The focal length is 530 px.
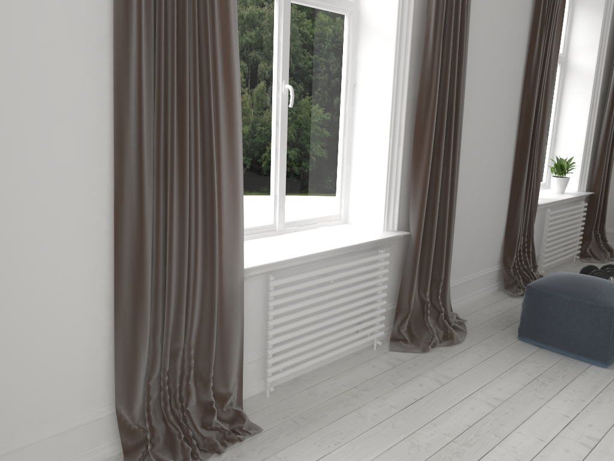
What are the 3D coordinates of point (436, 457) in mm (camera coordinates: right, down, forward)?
(524, 921, 2158)

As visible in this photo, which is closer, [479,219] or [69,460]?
[69,460]

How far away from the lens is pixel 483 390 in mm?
2710

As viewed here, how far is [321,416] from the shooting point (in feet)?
7.93

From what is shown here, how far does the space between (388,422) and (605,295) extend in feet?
5.17

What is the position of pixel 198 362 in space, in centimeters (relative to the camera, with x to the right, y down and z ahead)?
(-45, 54, 219)

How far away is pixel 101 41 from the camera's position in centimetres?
180

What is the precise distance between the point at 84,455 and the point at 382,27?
8.38 feet

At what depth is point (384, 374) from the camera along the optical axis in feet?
9.32

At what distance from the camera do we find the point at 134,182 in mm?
1867

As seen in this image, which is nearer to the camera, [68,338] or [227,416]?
[68,338]

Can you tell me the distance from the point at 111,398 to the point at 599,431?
211 cm

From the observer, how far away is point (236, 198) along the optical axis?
7.06 ft

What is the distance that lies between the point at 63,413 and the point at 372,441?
4.03ft

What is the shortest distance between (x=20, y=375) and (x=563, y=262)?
194 inches

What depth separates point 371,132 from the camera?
3138 millimetres

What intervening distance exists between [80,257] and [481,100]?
9.26 feet

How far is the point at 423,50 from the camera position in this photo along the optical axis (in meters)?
2.94

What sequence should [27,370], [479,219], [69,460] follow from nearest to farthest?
1. [27,370]
2. [69,460]
3. [479,219]

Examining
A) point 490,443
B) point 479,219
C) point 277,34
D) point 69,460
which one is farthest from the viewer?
point 479,219

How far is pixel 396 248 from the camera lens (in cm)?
324

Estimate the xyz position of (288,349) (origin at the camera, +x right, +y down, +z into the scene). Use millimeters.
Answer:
(-96, 605, 2715)

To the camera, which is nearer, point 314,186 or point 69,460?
point 69,460
